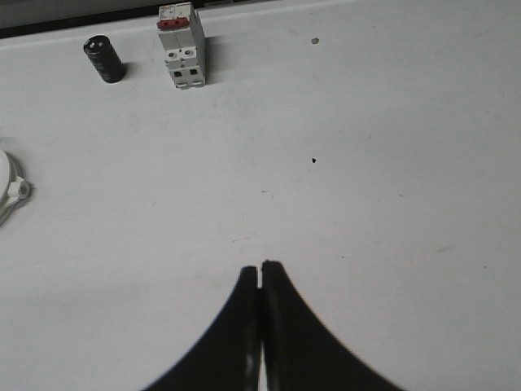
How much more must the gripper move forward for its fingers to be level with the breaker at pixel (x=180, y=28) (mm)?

Roughly 347 millimeters

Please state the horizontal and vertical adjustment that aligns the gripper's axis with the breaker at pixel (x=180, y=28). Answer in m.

Left: 0.085 meters, then up: 0.077 meters

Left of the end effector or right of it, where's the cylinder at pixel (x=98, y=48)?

Left

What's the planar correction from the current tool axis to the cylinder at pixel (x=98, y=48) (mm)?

Left: 181 millimeters, then up: 57 millimeters

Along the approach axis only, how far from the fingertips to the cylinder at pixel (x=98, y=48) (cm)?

Roughly 37.1 centimeters

